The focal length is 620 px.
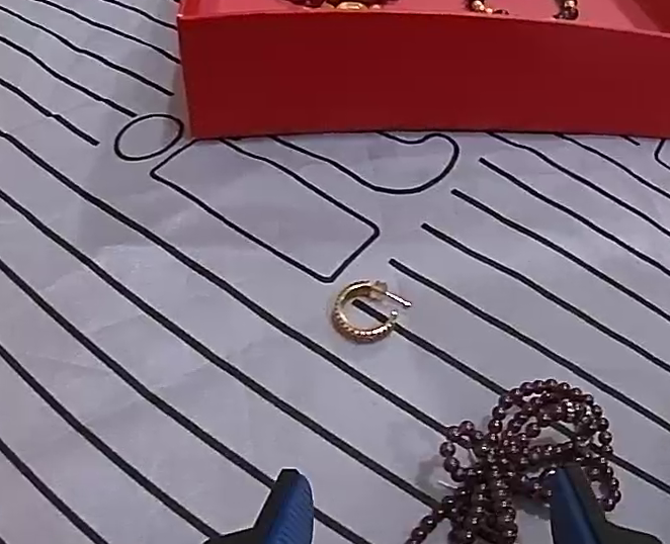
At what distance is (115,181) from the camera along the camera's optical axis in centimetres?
20.1

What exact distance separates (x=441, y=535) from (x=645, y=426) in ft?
0.22

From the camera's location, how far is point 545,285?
0.594ft

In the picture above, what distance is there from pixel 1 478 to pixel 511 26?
7.77 inches

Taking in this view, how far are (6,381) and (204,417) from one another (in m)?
0.06

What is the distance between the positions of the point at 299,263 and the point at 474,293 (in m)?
0.05

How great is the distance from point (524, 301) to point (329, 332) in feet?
0.19

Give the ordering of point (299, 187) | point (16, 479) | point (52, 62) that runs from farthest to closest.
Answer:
1. point (52, 62)
2. point (299, 187)
3. point (16, 479)

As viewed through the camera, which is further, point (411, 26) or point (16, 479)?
point (411, 26)

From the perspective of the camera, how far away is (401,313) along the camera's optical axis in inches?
6.81

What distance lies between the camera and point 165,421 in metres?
0.15

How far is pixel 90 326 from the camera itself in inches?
6.57

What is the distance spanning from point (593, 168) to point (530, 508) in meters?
0.13

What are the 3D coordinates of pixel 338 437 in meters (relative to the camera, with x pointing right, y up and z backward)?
(0.000, -0.041, -0.150)

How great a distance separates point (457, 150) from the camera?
0.702 feet

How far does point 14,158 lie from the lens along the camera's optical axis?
0.682ft

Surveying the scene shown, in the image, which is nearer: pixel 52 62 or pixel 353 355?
pixel 353 355

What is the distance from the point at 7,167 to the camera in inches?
8.07

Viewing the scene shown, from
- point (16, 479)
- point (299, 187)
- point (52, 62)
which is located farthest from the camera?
point (52, 62)

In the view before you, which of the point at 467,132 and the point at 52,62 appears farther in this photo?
the point at 52,62

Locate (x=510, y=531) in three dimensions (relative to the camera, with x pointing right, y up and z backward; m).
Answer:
(0.040, -0.060, -0.131)

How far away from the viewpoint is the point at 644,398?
0.16 metres

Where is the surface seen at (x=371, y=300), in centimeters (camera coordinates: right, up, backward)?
(1.0, -0.8, -17.6)
